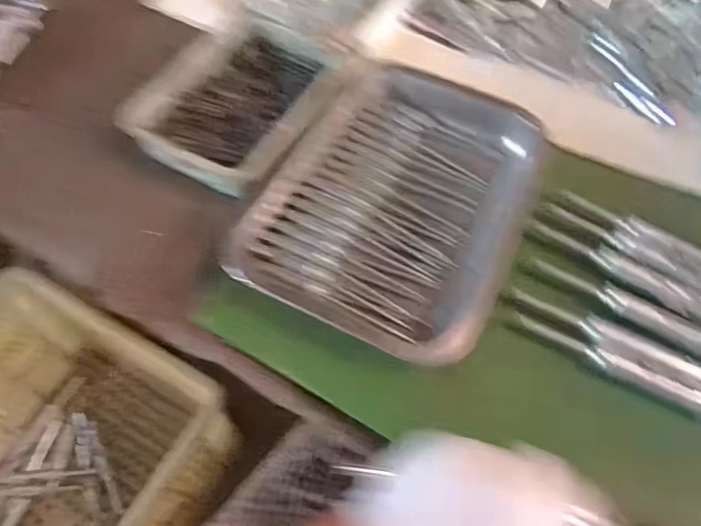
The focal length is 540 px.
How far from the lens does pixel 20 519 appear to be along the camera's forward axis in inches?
31.86

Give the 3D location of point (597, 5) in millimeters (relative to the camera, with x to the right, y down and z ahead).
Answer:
(269, -280, 581)

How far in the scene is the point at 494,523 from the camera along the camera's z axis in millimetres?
278

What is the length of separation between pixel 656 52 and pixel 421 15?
0.794 feet

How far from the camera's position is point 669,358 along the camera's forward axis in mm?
386

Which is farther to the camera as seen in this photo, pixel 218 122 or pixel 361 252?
pixel 218 122

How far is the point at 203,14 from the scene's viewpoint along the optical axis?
1.707 ft

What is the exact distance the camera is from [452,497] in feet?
0.901

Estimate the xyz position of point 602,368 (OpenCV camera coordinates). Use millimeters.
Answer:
(180, 76, 383)

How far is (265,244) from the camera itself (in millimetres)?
403

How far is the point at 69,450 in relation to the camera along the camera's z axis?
2.814ft

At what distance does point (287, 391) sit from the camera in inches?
15.32

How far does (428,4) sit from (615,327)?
1.223ft

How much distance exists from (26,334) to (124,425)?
22.0cm

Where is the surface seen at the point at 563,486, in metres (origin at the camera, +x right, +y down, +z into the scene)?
(0.125, 0.131, 0.313)

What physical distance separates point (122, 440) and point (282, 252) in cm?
64.9

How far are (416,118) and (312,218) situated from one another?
0.496ft

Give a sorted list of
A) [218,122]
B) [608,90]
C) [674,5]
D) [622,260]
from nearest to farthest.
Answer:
[622,260], [218,122], [608,90], [674,5]

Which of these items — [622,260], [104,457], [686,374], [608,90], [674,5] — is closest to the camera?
[686,374]

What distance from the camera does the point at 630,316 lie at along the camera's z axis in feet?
1.334

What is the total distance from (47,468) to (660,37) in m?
1.021

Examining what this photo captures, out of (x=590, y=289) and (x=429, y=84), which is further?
(x=429, y=84)

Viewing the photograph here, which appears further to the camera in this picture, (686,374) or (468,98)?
(468,98)
